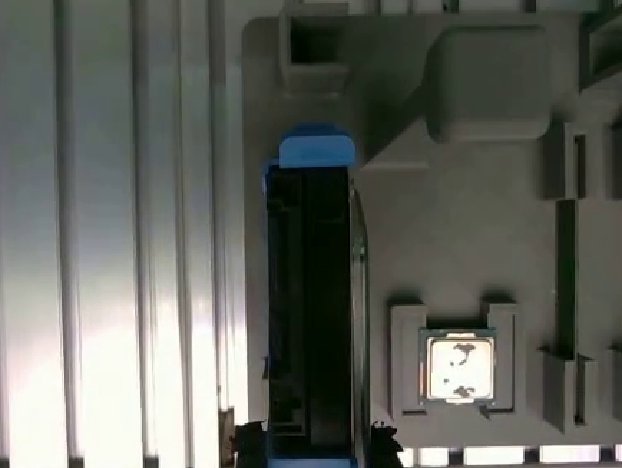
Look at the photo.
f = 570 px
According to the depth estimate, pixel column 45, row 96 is two hundred eighty-four millimetres from the camera.
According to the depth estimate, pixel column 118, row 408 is two hundred eighty-nine millimetres from the camera.
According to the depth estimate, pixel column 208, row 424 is two hundred ninety-one millimetres from the camera.
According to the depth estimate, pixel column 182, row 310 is two hundred ninety millimetres from the camera.
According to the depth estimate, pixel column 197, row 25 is two hundred eighty-seven millimetres from the camera.
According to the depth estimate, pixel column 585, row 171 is two hundred sixty-seven millimetres from the camera.
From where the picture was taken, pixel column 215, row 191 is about two hundred eighty-nine millimetres away.
